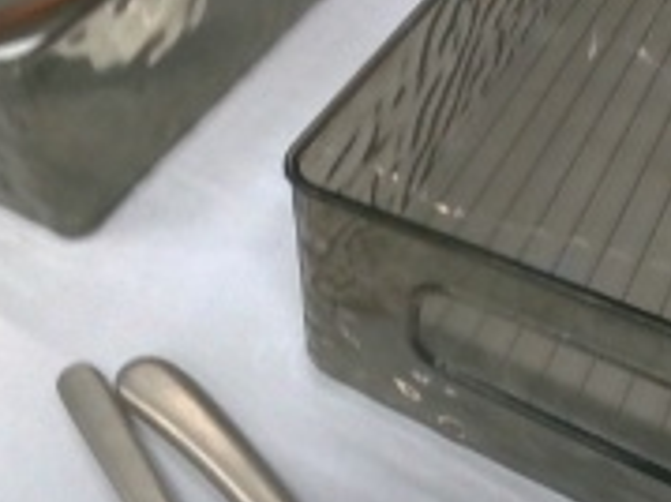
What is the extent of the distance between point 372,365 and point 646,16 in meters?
0.204

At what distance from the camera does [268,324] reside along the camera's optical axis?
9.72 inches

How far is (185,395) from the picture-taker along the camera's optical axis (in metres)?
0.225

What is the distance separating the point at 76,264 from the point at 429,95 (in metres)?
0.125

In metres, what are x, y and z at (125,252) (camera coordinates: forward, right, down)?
(0.266, -0.070, 0.001)

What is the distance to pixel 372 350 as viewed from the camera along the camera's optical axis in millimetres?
208

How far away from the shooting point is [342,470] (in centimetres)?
21.7

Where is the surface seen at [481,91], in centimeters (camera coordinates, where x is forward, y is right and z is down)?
(29.6, 5.1, -5.7)

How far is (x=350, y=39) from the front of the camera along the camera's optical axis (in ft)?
1.106

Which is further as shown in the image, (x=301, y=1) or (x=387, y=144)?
(x=301, y=1)

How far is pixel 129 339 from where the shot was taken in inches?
9.58

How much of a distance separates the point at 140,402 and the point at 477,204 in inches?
4.90

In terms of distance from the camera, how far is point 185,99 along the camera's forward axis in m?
0.290

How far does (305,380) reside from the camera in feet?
0.768

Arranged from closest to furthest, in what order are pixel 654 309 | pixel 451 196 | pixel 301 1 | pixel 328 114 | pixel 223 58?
pixel 328 114, pixel 654 309, pixel 451 196, pixel 223 58, pixel 301 1

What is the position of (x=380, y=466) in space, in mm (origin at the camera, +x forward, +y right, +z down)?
(217, 11, 56)

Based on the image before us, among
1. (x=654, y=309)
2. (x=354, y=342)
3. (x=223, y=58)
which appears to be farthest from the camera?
(x=223, y=58)

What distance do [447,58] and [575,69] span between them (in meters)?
0.086

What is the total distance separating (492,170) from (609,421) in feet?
0.306

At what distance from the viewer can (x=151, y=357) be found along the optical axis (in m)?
0.234

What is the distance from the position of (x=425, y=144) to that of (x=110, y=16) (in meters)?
0.104

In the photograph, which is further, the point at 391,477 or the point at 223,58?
the point at 223,58
